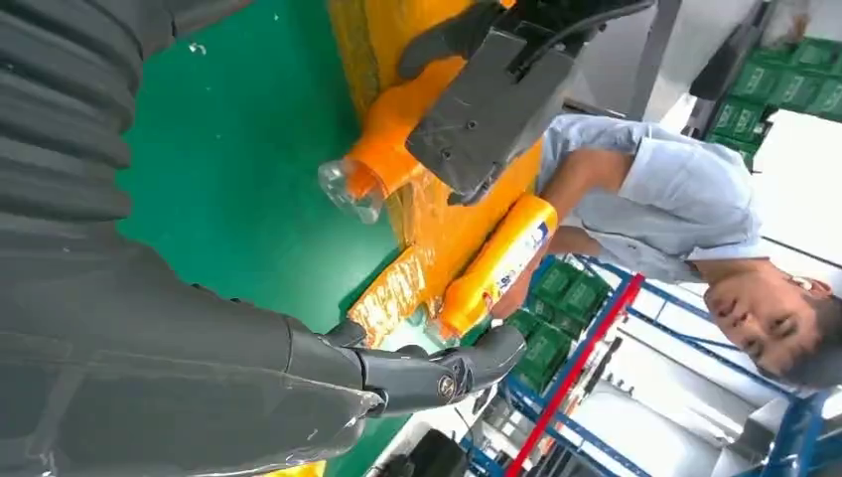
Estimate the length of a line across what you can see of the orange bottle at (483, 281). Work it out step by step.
Real size: about 25.1 cm
Edge pixels: (442, 333), (546, 203)
Size in pixels = sqrt((546 - 442)^2 + (333 - 203)^2) = 166 px
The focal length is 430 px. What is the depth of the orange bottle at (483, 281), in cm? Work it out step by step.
Depth = focal length * real size / size in pixels = 430 * 25.1 / 166 = 65.0 cm
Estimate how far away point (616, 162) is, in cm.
76.6
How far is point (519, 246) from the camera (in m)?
0.632
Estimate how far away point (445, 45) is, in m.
0.312
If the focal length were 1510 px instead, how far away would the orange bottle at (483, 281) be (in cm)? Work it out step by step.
Depth = focal length * real size / size in pixels = 1510 * 25.1 / 166 = 228.3 cm
